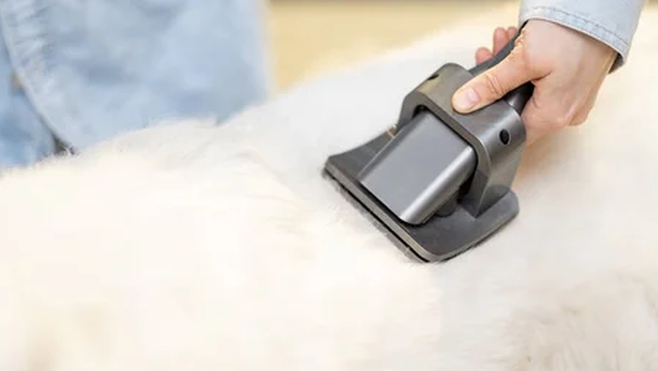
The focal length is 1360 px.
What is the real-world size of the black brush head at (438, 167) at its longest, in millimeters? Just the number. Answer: 160
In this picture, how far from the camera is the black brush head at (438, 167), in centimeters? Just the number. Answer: 104.8
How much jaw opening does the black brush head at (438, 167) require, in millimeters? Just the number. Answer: 114
